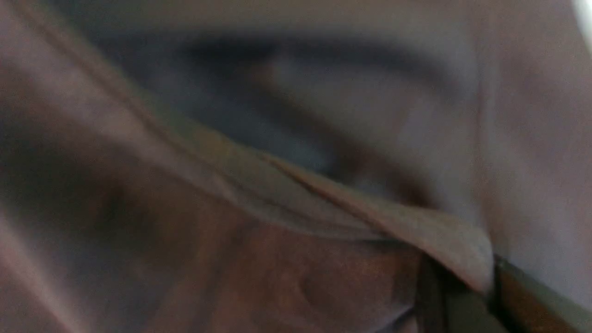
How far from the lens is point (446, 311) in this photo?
86 millimetres

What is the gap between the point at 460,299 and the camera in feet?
0.289

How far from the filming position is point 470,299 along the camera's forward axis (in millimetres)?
88

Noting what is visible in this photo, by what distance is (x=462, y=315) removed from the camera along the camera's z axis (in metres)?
0.084

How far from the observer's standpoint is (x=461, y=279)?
0.311ft

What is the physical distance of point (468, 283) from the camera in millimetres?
93
